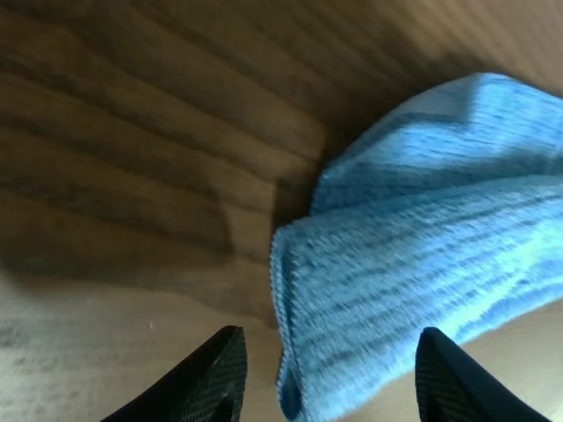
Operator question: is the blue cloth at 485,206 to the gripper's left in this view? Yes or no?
No
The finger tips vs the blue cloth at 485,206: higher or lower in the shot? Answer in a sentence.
In the shot, the finger tips appear lower than the blue cloth at 485,206.
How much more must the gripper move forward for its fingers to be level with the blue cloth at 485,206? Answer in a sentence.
It's 65mm.
